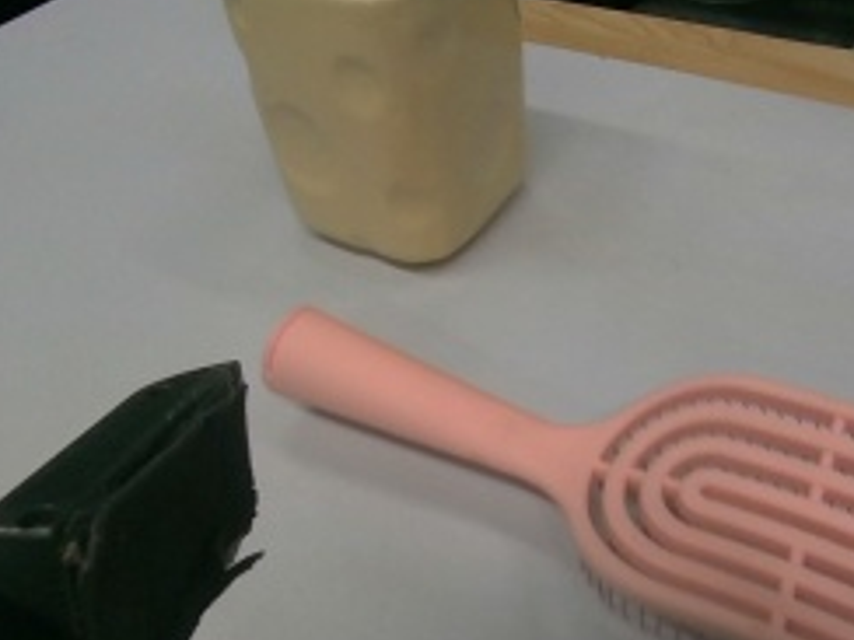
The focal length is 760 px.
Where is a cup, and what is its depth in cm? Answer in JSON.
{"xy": [372, 22], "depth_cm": 22.6}
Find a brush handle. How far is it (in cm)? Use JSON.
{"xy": [330, 368], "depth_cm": 23.2}
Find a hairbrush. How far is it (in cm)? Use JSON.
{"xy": [719, 491], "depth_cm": 19.3}
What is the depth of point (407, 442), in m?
0.249
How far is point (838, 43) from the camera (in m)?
1.638
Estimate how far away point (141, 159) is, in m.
0.381
